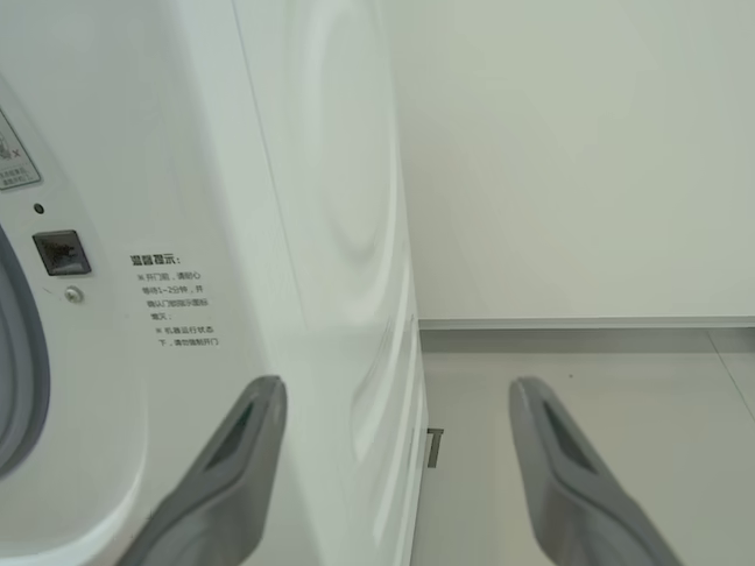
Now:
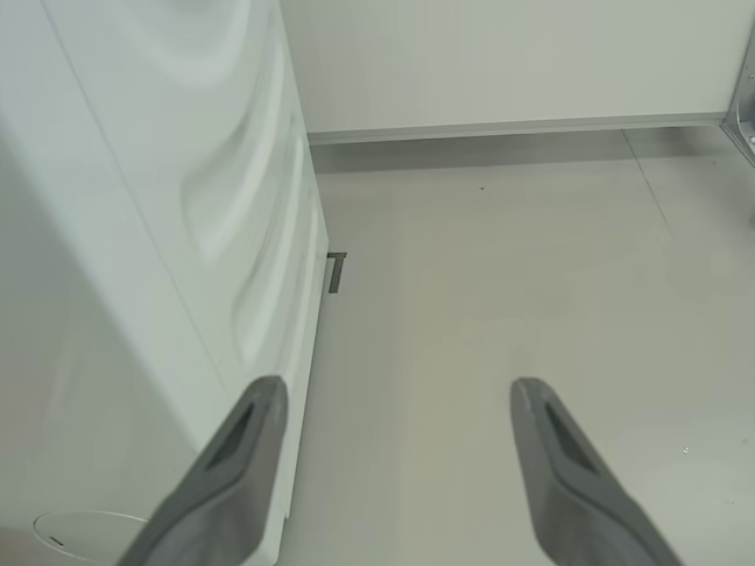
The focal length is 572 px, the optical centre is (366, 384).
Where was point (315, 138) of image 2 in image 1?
[423, 325]
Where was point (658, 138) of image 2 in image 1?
[739, 334]
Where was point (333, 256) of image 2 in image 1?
[432, 432]
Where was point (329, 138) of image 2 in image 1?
[434, 324]
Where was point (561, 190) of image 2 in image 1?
[646, 380]
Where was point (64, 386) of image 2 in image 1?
[250, 565]
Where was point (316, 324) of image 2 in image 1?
[419, 497]
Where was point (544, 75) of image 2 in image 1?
[629, 283]
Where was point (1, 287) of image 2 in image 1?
hidden
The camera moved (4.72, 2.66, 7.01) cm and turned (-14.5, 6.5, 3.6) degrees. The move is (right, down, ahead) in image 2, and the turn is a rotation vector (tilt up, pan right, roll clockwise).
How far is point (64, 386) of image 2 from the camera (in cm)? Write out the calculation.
Match in image 1: (250, 565)
Lens distortion: small
Corrected for the turn = (250, 565) rotated by (14.5, -6.5, -3.6) degrees = (195, 426)
Disparity in x = 195 − 64 = 131 px
Pixels from centre = 195 − 366 = -171 px
Depth = (focal length × move right − pixels from centre × move ahead) / disparity = (572 × 4.72 − (-171) × 7.01) / 131 = (2699.84 − (-1198.71)) / 131 = 3898.55 / 131 = 29.8 cm
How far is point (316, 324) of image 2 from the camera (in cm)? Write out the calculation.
Match in image 1: (419, 497)
Lens distortion: small
Corrected for the turn = (419, 497) rotated by (14.5, -6.5, -3.6) degrees = (356, 349)
Disparity in x = 356 − 316 = 40 px
Pixels from centre = 356 − 366 = -10 px
Depth = (focal length × move right − pixels from centre × move ahead) / disparity = (572 × 4.72 − (-10) × 7.01) / 40 = (2699.84 − (-70.1)) / 40 = 2769.94 / 40 = 69.2 cm
